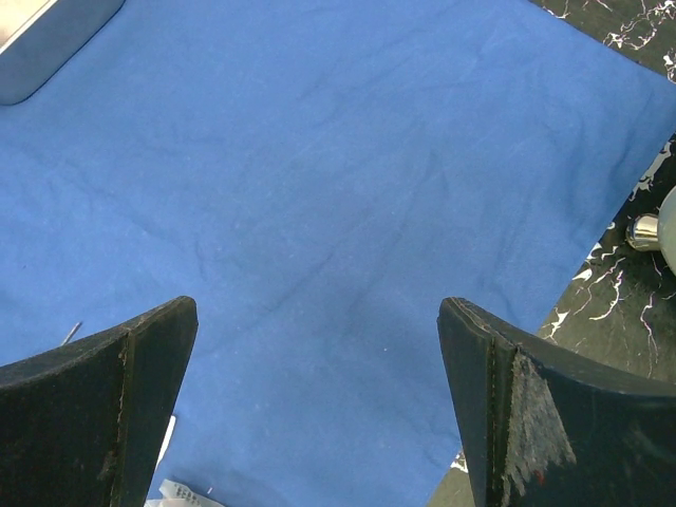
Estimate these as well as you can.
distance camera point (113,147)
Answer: 309 mm
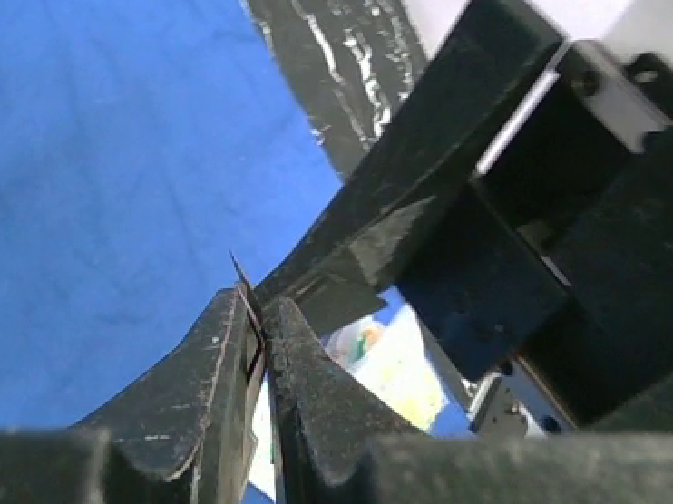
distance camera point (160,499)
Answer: 45 mm
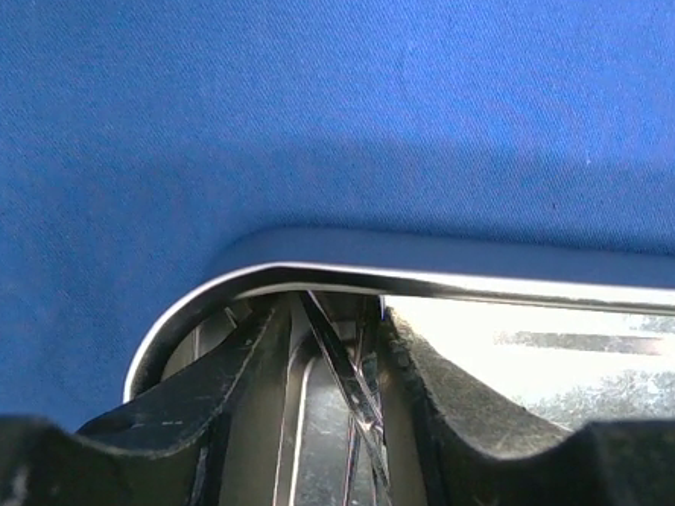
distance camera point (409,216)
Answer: 144 mm
